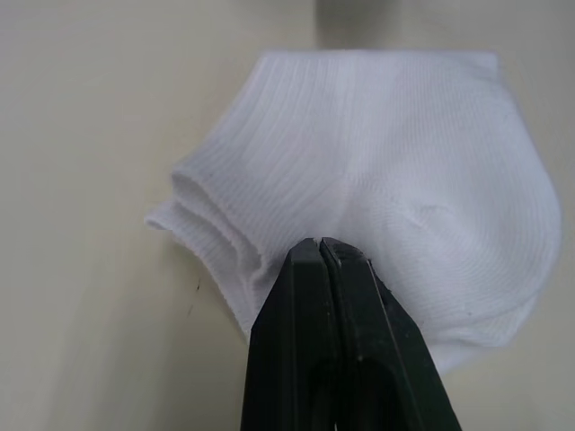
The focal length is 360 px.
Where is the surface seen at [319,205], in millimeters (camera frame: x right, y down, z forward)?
(8, -3, 95)

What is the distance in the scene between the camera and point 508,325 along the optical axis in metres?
0.084

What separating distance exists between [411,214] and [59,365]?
0.366 ft

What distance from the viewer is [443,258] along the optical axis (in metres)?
0.089

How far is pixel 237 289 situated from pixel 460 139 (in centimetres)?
7.7

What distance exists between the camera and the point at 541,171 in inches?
3.79

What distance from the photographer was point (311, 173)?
0.318 ft

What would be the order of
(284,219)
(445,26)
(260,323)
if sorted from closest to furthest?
(260,323) → (284,219) → (445,26)

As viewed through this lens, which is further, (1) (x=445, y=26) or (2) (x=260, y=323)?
(1) (x=445, y=26)

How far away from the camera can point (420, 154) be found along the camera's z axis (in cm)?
10.2

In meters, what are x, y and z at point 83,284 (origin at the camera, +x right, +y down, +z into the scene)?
(-0.068, 0.023, 0.117)

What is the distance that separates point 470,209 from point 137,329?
102mm

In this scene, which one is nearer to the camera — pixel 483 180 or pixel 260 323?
pixel 260 323

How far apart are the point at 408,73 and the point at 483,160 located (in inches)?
1.65

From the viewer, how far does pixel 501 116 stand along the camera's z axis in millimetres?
107

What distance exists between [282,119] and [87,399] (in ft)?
0.318

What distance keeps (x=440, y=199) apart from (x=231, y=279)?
0.061 meters

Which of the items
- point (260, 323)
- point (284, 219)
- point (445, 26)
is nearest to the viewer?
point (260, 323)

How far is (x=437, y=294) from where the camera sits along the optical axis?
0.279 feet

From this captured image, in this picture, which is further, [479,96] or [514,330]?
[479,96]

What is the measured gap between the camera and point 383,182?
3.88 inches

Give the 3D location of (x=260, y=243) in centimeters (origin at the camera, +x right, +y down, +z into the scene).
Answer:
(-0.7, 0.7, 8.9)

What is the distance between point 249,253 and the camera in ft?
0.295
